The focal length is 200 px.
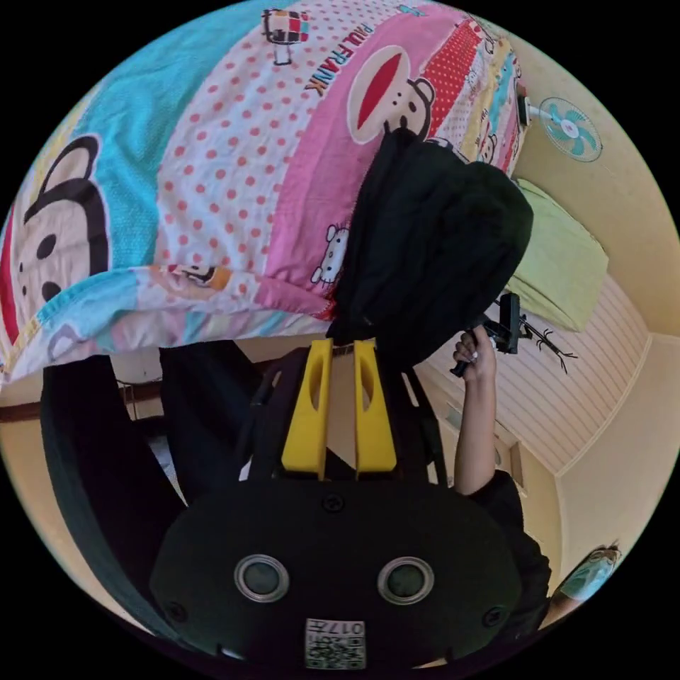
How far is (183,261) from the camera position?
0.417ft

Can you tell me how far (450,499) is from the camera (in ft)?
0.144

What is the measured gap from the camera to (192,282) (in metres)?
0.140

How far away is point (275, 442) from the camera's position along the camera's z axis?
66 millimetres

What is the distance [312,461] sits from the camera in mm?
62

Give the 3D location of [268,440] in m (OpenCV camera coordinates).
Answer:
(-0.029, 0.035, 0.067)

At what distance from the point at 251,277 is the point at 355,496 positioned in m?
0.202

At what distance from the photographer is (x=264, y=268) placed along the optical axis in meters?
0.191

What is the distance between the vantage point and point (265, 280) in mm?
195

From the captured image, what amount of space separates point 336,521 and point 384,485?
1.8cm

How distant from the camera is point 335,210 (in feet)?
0.692

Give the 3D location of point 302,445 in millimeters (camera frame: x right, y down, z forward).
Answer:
(-16, 36, 66)

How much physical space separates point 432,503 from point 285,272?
23.1 cm

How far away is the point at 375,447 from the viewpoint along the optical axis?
67 millimetres

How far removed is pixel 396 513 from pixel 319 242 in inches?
10.02

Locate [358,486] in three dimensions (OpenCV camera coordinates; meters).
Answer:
(0.004, 0.041, 0.050)
